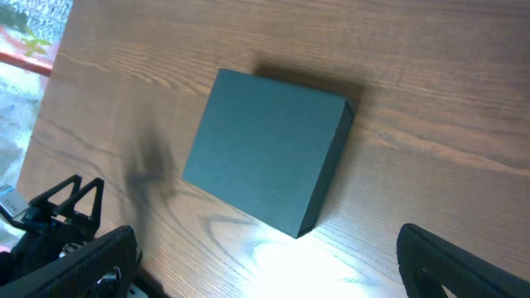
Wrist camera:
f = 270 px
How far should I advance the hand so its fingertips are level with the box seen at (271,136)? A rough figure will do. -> ~26 centimetres
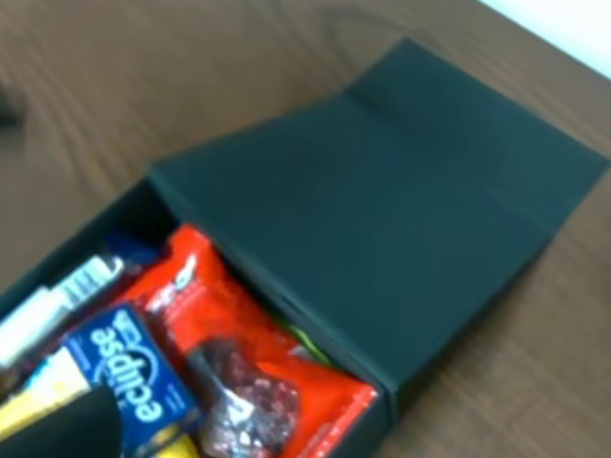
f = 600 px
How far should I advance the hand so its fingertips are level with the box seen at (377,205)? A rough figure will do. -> ~29 centimetres
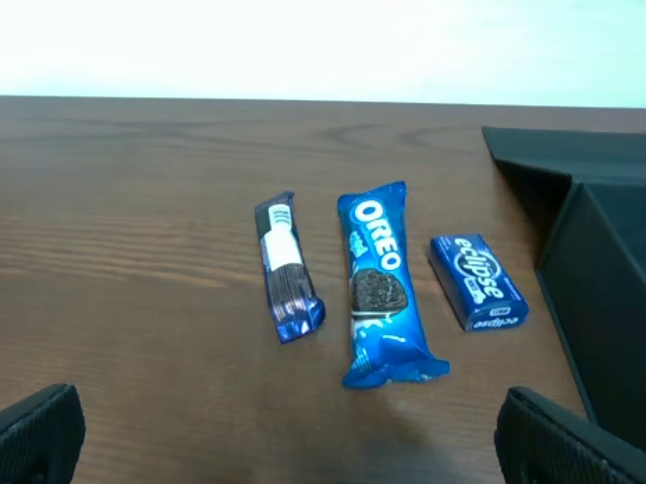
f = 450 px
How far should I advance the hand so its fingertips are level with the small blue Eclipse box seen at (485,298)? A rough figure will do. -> ~17 centimetres
